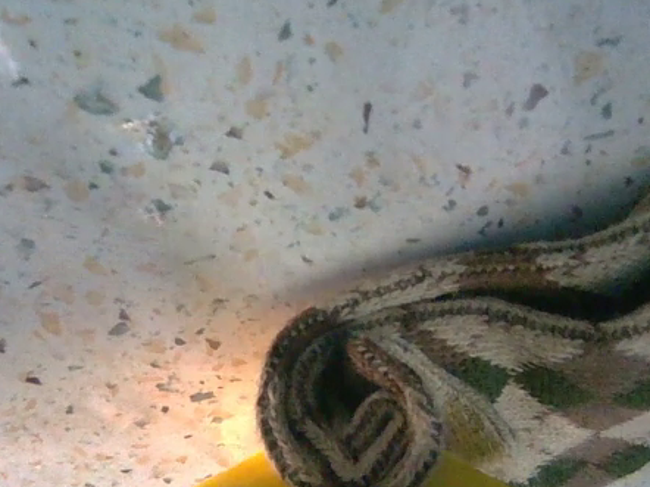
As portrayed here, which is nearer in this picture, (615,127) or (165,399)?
(615,127)

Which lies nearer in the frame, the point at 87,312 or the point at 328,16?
the point at 328,16

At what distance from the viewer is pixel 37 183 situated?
6.7cm

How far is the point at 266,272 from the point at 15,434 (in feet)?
0.175

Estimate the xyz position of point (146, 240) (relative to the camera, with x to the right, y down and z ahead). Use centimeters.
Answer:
(-2.3, 0.0, 7.4)

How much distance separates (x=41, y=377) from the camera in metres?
0.087

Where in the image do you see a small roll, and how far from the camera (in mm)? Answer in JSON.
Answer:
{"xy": [349, 417], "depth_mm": 89}

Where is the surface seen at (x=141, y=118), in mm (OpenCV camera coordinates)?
(-20, -14, 64)

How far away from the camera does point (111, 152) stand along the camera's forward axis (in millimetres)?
66

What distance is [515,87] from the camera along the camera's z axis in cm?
6.8

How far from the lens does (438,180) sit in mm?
75

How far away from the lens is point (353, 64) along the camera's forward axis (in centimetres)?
6.3

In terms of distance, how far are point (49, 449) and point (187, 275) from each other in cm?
4.7

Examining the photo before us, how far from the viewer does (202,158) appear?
0.224ft

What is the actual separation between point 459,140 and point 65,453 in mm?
85

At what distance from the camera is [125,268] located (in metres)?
0.077

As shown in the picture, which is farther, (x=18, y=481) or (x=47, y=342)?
(x=18, y=481)

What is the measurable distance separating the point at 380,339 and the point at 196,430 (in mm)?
40
